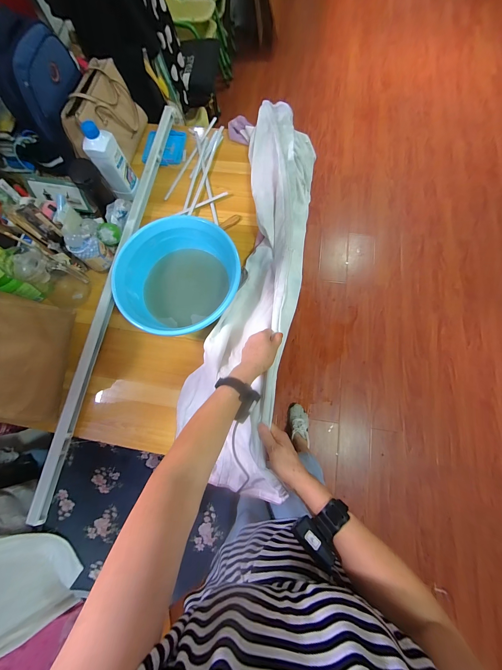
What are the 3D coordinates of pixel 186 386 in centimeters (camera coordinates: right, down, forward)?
(-18.5, 14.6, 73.0)

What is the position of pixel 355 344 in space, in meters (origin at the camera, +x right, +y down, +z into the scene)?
(0.588, 0.051, 1.433)

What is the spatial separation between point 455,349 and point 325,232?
1.01 meters

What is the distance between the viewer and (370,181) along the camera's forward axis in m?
1.71

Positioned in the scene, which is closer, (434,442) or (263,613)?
(263,613)

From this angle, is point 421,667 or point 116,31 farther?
point 116,31

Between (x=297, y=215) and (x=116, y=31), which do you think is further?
(x=116, y=31)

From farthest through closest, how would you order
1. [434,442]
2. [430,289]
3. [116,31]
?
[430,289], [434,442], [116,31]

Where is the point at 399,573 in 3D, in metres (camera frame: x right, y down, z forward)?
(0.206, 0.331, 0.355)

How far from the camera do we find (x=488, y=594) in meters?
1.12

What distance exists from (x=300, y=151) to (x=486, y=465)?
65.55 inches

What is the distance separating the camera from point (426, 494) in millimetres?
1232

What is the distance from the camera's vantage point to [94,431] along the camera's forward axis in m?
0.71

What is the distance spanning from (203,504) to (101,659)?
596 millimetres

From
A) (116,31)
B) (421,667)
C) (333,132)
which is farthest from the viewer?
(333,132)

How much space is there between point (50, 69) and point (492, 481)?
235.3cm

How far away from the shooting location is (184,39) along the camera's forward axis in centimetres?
139.5

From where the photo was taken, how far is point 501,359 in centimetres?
139.3

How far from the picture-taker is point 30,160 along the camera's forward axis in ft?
2.89

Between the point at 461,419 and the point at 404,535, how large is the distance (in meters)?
0.64

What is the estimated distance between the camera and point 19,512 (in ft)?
2.42

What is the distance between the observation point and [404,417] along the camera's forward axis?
4.362 ft

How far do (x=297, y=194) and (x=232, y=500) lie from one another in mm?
974
